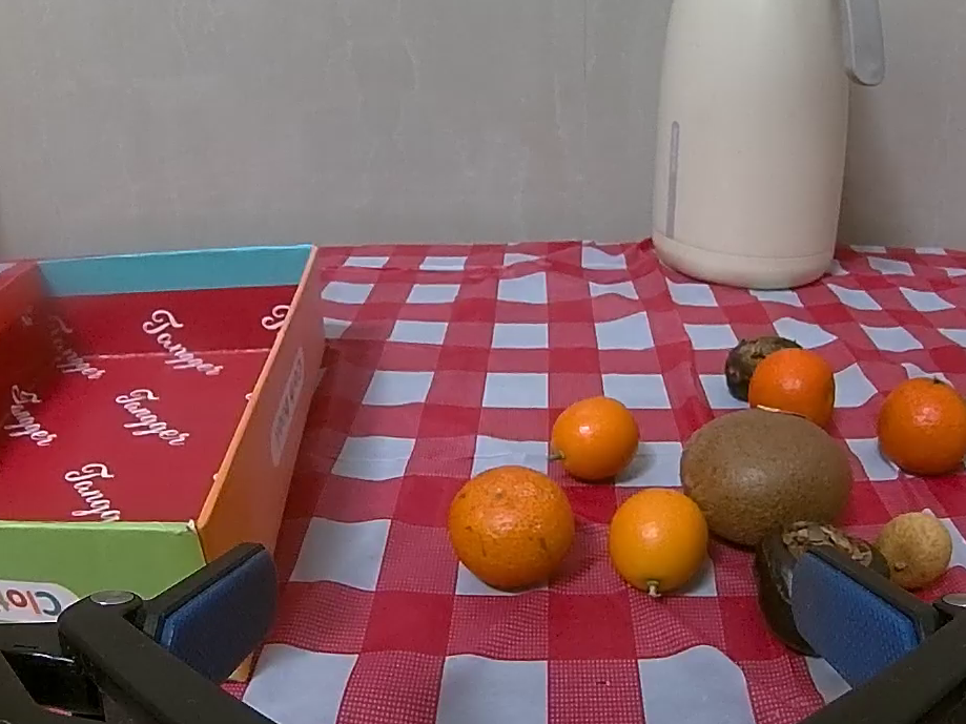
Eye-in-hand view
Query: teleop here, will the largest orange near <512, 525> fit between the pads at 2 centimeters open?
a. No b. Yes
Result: a
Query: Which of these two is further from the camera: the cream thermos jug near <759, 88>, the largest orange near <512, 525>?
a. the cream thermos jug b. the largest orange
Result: a
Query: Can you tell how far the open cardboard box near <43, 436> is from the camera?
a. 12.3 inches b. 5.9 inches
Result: a
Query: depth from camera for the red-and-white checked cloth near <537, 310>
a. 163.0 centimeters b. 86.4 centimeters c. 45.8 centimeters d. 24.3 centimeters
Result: c
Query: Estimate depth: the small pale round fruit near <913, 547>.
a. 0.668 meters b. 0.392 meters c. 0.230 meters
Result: c
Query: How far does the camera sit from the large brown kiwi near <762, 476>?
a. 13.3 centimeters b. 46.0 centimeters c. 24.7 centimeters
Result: c
